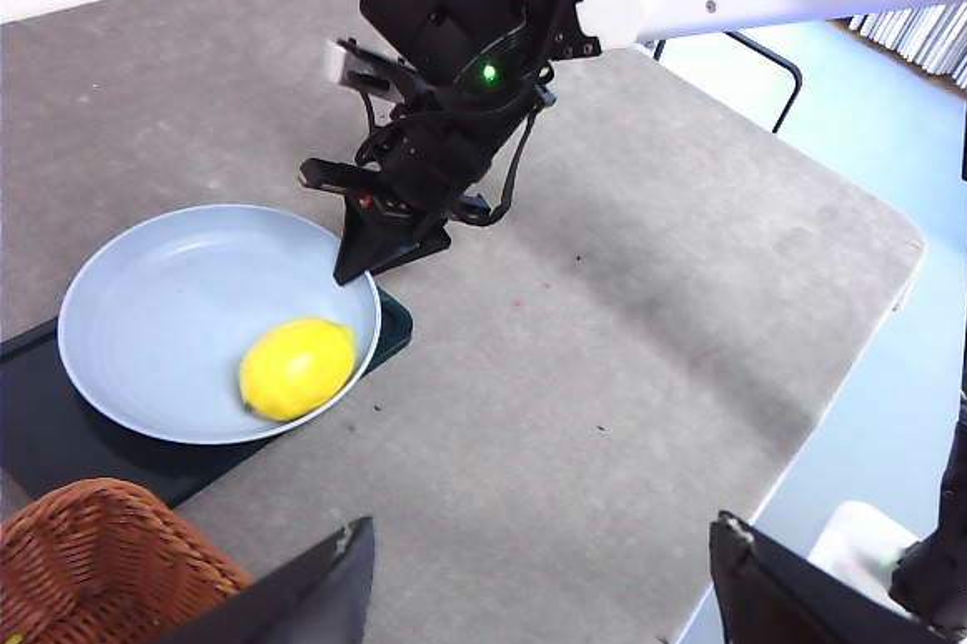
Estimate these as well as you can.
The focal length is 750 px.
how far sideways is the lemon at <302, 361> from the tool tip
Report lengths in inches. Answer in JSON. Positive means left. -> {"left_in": 6.1}
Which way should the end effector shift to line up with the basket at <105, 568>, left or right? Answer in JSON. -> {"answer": "left"}
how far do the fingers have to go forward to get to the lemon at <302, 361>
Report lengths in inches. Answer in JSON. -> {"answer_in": 13.4}
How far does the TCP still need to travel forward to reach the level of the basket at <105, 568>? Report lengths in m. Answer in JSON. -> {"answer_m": 0.235}
